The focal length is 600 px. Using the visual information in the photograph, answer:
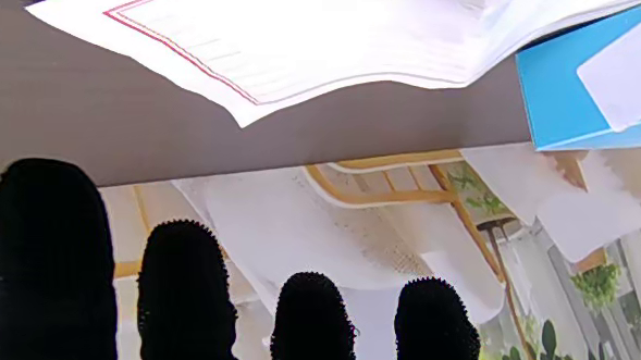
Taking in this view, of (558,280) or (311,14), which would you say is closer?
(311,14)

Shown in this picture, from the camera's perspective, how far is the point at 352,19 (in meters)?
0.228

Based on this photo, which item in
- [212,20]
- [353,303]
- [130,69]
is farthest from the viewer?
[353,303]

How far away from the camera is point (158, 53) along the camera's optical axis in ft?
0.729

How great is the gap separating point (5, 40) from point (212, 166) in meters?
0.309

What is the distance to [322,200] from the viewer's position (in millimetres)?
603

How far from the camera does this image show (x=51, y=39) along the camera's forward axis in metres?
0.194

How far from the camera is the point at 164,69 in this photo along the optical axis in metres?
0.239

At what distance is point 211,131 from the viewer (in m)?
0.365

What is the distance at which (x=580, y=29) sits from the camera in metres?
0.335

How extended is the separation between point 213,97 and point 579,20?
0.187m

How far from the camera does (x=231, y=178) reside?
1.785ft

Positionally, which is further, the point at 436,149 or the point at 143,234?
the point at 436,149

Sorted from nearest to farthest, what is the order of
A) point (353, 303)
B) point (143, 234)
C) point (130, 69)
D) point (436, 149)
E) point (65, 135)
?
1. point (130, 69)
2. point (65, 135)
3. point (143, 234)
4. point (353, 303)
5. point (436, 149)

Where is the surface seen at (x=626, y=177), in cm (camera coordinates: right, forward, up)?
(54.3, 108.5, 0.0)

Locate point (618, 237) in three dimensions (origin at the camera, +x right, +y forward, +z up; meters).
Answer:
(0.489, 0.989, -0.098)

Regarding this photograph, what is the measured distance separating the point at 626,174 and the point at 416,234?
23.82 inches

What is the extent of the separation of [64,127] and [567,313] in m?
0.721

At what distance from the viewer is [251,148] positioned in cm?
44.9

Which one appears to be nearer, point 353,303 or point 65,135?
point 65,135

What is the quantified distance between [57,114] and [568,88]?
0.865ft

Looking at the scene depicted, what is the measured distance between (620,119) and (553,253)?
0.576 metres

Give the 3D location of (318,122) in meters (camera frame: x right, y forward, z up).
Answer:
(-0.002, 0.417, 0.038)
